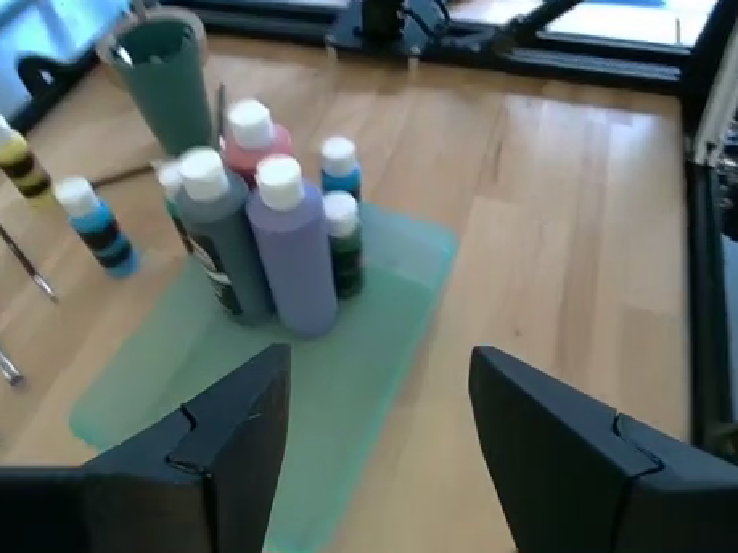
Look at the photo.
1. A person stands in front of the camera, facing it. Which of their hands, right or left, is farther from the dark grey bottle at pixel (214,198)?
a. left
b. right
a
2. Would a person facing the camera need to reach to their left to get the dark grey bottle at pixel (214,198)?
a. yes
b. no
b
